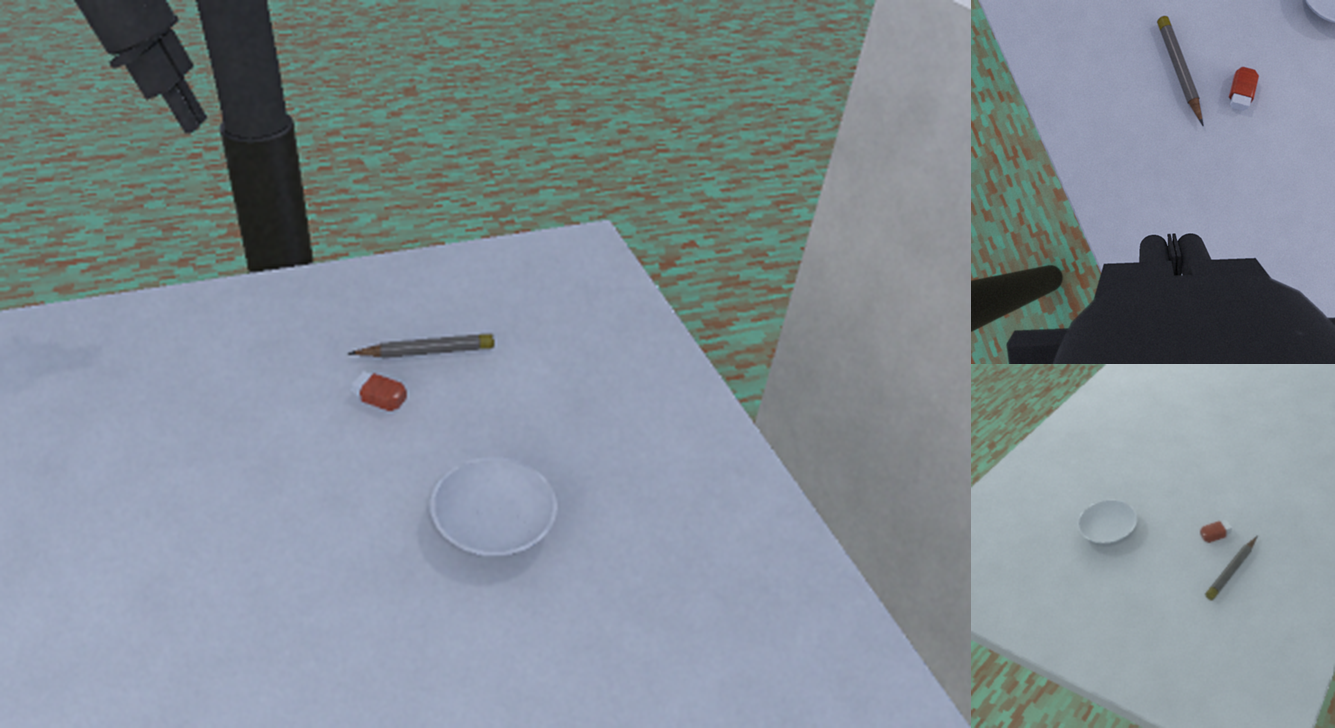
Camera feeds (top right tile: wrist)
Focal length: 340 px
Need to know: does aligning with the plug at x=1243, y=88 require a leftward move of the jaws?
no
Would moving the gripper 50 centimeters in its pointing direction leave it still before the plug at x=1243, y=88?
no
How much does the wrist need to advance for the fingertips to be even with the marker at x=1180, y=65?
9 inches
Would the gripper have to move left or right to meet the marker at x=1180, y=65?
right
